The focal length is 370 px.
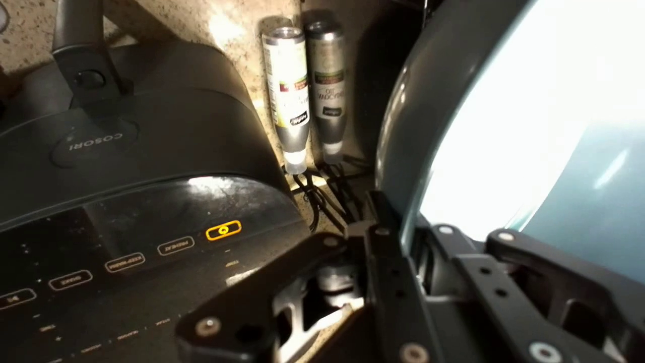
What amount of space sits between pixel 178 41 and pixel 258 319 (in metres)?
0.438

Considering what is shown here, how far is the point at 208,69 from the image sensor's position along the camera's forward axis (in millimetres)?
381

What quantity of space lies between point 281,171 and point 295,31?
0.232 meters

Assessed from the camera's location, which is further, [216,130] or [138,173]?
[216,130]

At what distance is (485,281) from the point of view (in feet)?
0.312

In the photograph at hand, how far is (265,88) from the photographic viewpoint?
0.518 m

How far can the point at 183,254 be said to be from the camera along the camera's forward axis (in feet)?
0.845

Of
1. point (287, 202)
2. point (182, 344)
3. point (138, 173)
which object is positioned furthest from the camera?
point (287, 202)

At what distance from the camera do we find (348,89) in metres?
0.536

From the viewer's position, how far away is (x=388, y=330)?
0.246 feet

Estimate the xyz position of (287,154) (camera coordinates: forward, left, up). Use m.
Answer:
(0.557, 0.056, 0.042)

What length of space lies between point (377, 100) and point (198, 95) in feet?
1.044

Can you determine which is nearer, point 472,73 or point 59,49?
point 472,73

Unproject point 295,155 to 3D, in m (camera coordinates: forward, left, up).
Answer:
(0.559, 0.044, 0.041)

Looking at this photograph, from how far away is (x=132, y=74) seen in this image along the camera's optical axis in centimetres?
34.6

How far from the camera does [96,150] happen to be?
255 mm

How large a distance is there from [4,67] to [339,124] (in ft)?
1.293

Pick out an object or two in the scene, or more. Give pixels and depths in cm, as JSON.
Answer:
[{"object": "air fryer", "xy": [150, 140], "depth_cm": 26.2}, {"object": "labelled bottle", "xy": [289, 85], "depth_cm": 47.7}]
